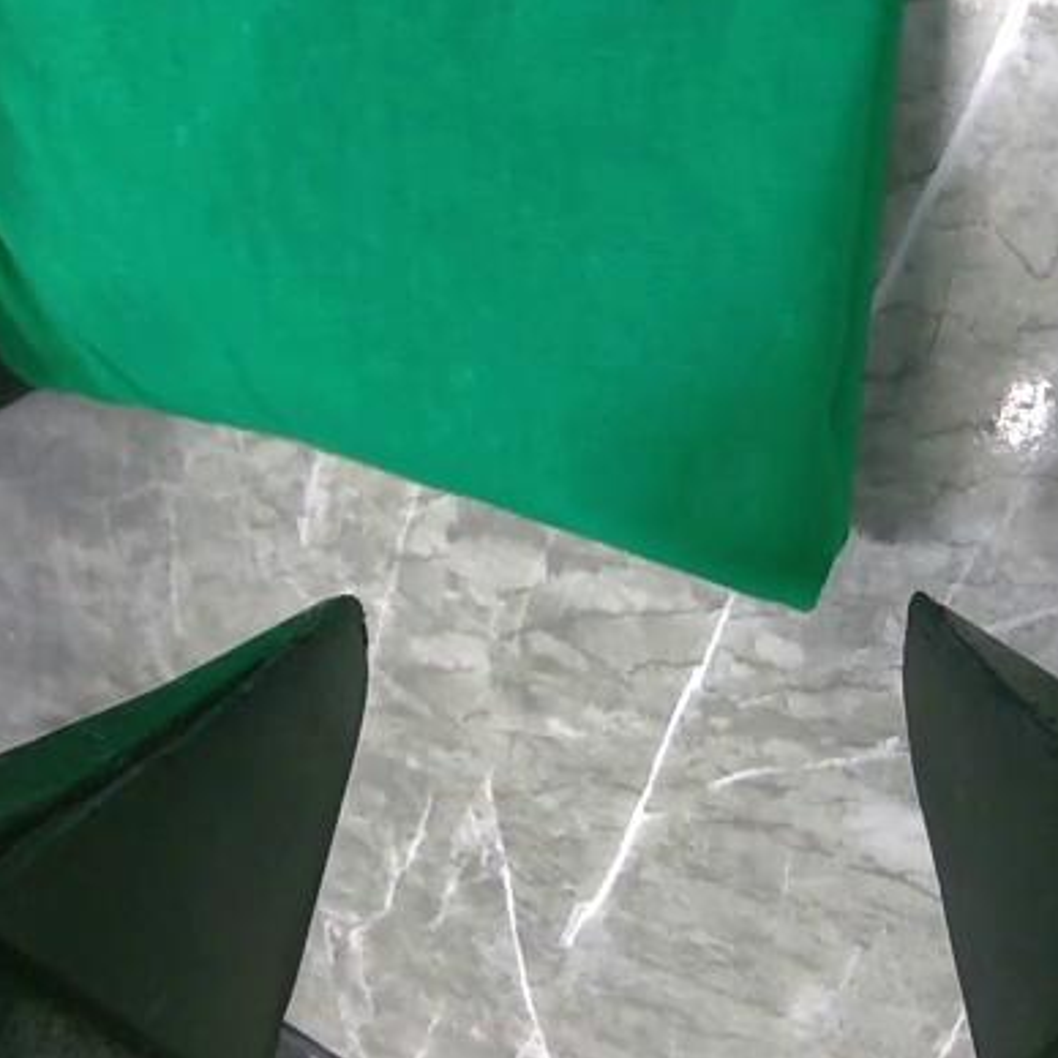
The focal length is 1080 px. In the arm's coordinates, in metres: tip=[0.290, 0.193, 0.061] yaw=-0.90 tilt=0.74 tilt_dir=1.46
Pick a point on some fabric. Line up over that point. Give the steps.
Fabric: at (456, 167)
Going straight down, the gripper lands at: (734, 551)
Gap right in the picture ~ -0.046 m
Gap up in the picture ~ 0.057 m
Picture right, in the arm's axes = (cos(yaw), sin(yaw)) = (cos(-0.90), sin(-0.90)) = (0.622, -0.783)
Picture up, in the arm's axes = (-sin(yaw), cos(yaw)) = (0.783, 0.622)
Move = gap right * picture right + gap up * picture up = -0.046 * (0.622, -0.783) + 0.057 * (0.783, 0.622) = (0.016, 0.071) m
New position = tip + move = (0.290, 0.193) + (0.016, 0.071) = (0.306, 0.264) m
Length of the move = sqrt(0.016**2 + 0.071**2) = 0.073 m
Lined up already (within 0.02 m)? 0.073 >= 0.02, so no
